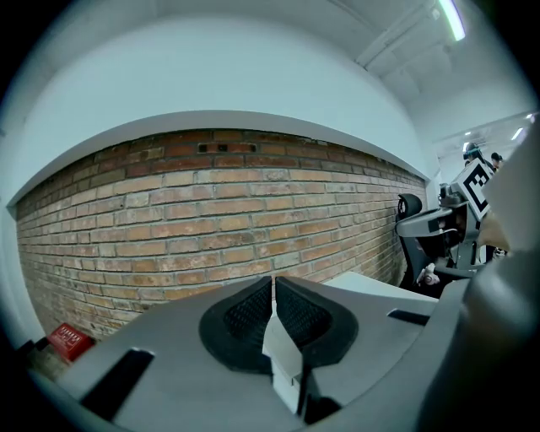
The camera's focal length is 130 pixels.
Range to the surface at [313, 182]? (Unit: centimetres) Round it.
~54 cm.

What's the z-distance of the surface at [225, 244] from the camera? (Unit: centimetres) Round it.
~42 cm.

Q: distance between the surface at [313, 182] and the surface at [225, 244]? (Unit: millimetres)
~438 mm.

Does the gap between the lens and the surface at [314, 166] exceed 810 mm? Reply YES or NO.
NO.

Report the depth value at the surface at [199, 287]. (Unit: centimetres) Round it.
~38 cm.

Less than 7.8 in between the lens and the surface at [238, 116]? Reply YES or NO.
NO.

